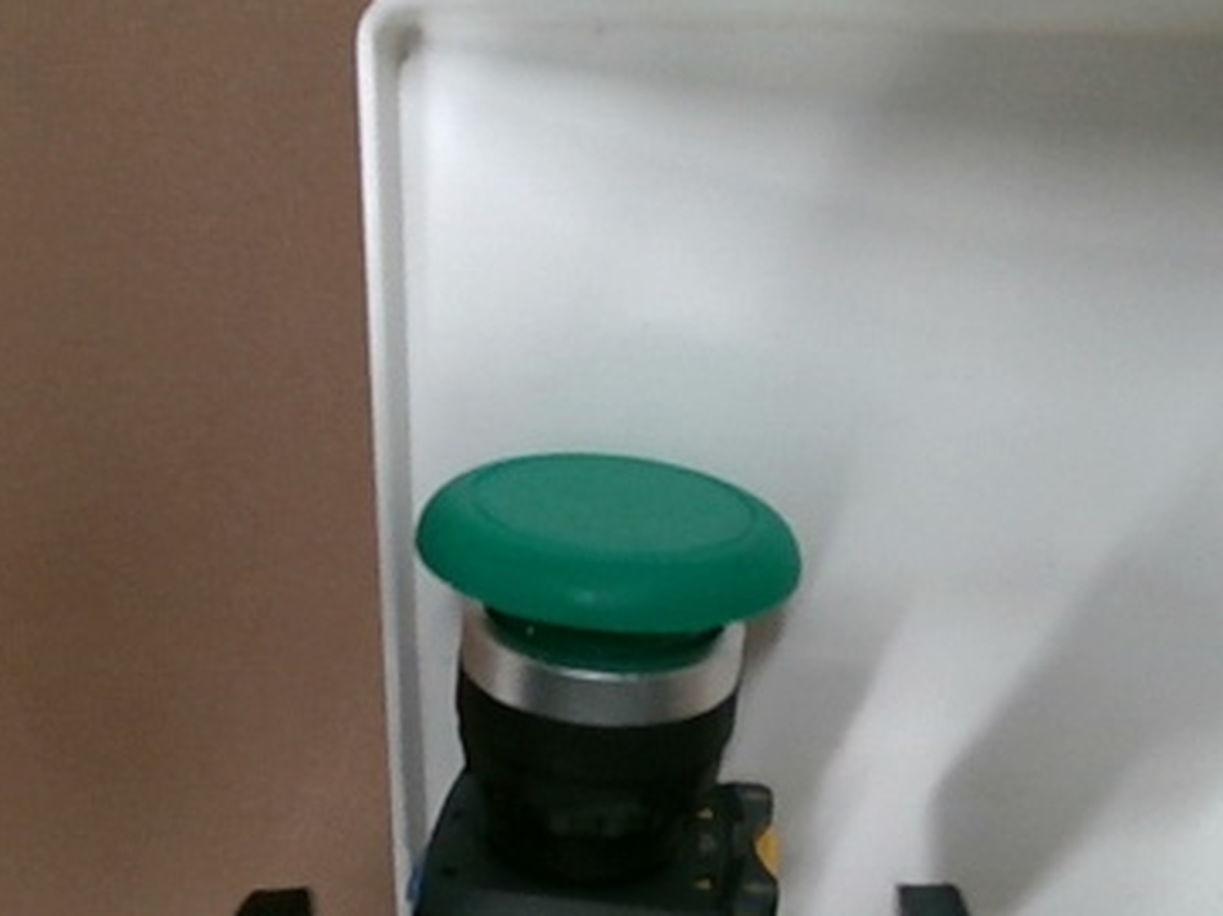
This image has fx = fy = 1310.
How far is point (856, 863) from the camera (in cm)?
17.7
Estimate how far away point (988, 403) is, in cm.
15.6
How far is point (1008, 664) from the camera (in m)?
0.17
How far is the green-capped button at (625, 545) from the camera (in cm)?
13.2
